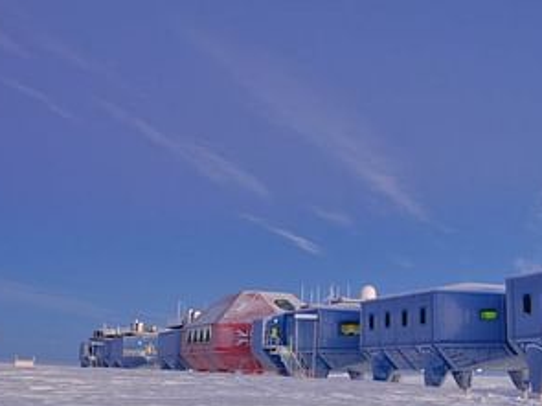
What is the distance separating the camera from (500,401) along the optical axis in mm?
25706

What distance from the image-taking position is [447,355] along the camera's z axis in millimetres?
49898

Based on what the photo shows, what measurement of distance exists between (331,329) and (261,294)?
1338 centimetres

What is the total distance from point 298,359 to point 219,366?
13.8 metres

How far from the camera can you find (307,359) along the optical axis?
63432 millimetres

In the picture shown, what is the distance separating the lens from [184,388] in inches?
1025

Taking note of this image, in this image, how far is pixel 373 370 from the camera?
57.1 m

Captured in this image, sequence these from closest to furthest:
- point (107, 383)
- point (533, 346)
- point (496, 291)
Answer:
point (107, 383) → point (533, 346) → point (496, 291)

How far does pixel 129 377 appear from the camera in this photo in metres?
30.1

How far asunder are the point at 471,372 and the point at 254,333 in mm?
23919

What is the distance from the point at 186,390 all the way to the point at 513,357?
30.5 metres

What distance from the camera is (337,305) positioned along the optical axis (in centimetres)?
6580

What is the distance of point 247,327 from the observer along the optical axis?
72.0 meters

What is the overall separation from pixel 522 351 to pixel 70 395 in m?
33.6

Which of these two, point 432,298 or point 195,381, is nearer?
point 195,381

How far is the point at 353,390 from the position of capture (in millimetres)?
27647

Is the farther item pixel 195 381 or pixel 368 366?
pixel 368 366

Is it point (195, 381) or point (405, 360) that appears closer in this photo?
point (195, 381)

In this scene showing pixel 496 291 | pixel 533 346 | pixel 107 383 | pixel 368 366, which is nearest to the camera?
pixel 107 383

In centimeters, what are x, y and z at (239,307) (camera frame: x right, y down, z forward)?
(-285, 992, 7414)

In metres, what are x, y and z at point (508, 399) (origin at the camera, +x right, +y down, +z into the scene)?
(8.21, 6.83, 26.45)

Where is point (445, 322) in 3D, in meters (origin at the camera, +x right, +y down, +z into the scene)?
(11.39, 7.81, 50.02)

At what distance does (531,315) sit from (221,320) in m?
36.9
